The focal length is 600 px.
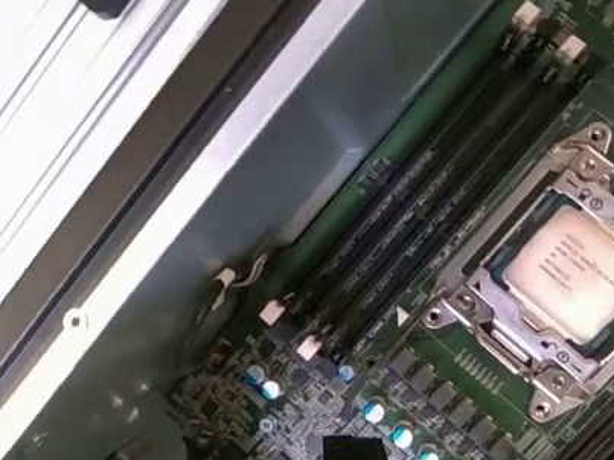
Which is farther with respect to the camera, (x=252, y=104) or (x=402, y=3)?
(x=402, y=3)

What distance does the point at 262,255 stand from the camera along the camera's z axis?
0.784ft

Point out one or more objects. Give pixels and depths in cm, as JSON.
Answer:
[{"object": "cpu cover", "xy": [607, 204], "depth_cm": 22.5}]

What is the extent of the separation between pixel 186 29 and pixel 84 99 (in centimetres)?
6.2

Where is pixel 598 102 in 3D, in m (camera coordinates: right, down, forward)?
(0.112, -0.049, 0.234)

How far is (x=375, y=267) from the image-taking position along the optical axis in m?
0.24

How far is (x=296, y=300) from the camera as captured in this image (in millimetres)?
250

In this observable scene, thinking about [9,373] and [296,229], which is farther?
[296,229]

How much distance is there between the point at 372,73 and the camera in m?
0.18

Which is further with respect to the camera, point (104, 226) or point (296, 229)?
point (296, 229)

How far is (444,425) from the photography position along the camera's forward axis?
23.9cm

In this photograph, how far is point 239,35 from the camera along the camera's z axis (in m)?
0.10

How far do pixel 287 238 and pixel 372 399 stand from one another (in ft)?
0.25

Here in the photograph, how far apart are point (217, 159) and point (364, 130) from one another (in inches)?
5.07

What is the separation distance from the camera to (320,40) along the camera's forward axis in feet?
0.34

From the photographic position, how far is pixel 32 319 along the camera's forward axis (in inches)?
4.30

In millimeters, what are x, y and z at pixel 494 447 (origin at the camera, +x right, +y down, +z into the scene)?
(73, 85, 230)

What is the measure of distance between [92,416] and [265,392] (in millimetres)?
83
